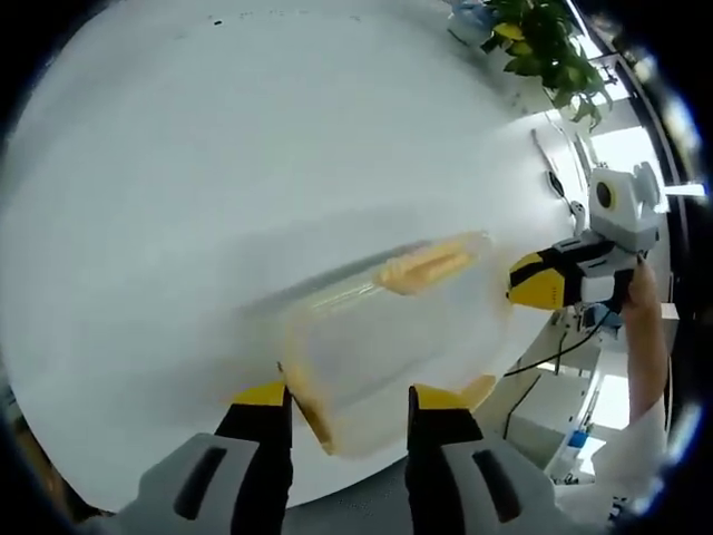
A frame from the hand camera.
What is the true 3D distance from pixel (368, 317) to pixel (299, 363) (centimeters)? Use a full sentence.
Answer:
A straight line from pixel (368, 317) to pixel (299, 363) would be 6.8 centimeters long.
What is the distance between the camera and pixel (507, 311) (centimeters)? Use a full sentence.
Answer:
The distance between the lens and pixel (507, 311) is 28.3 centimeters.
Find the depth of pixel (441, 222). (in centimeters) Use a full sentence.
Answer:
The z-distance from the camera to pixel (441, 222) is 22.9 centimeters.
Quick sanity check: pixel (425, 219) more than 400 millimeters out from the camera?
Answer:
No
